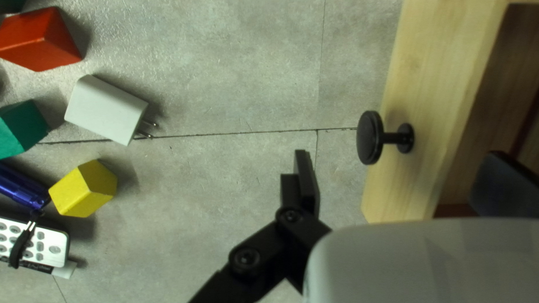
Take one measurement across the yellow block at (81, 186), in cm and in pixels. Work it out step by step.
Physical size ≈ 4.1 cm
Opposite edges: (70, 172), (98, 208)
Size in pixels = √((98 − 70)² + (208 − 172)²) = 46 px
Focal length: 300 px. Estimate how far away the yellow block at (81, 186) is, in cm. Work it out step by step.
Depth = focal length × physical size / size in pixels = 300 × 4.1 / 46 = 26.7 cm
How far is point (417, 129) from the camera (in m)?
0.159
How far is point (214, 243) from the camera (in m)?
0.354
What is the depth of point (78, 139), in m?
0.280
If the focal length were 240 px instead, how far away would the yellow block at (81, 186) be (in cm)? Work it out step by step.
Depth = focal length × physical size / size in pixels = 240 × 4.1 / 46 = 21.4 cm
